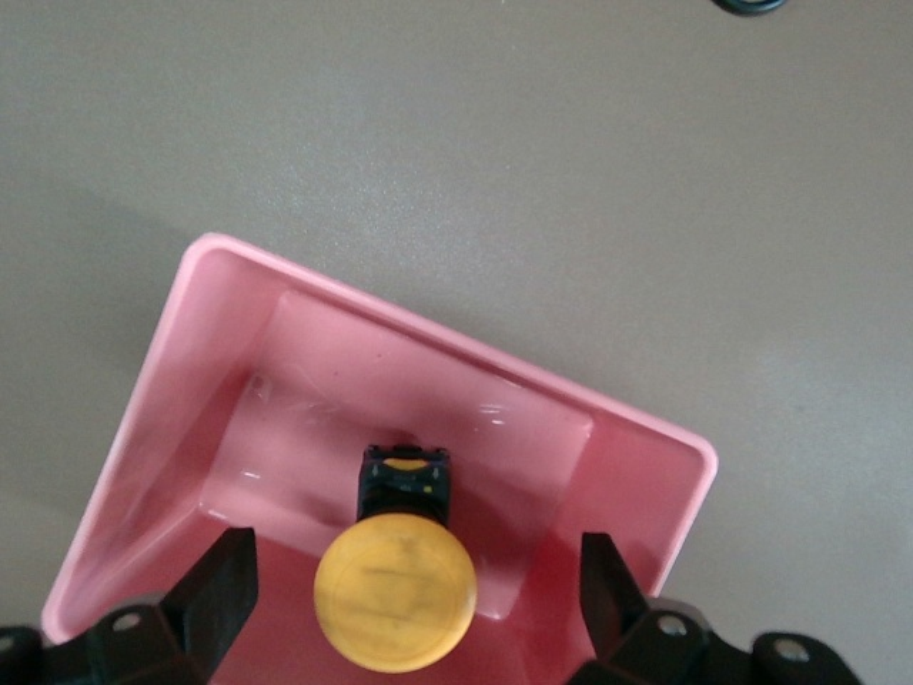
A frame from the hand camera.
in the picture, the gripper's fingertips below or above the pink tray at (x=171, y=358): Below.
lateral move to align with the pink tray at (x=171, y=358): 0.06 m to the left.
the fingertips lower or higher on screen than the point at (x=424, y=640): Higher.
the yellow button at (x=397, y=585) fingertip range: 0.04 m.
